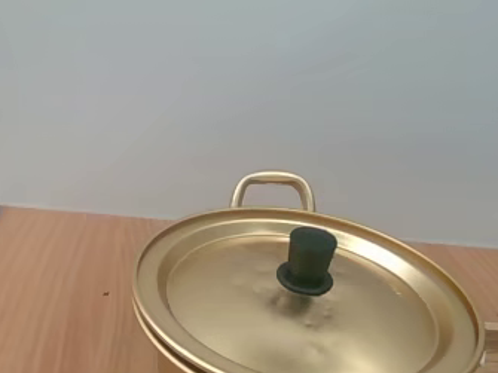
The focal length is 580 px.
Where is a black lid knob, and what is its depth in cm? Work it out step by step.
Location: (305, 272)
Edges: (303, 293), (310, 226)
Size in pixels = √((310 - 303)² + (293 - 226)²) = 67 px
Actual size ≈ 3.2 cm
Distance from the camera = focal length · actual size / size in pixels = 580 · 3.2 / 67 = 27.7 cm
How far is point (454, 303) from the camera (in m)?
0.290
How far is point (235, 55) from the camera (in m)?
0.429
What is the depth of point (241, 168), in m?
0.477
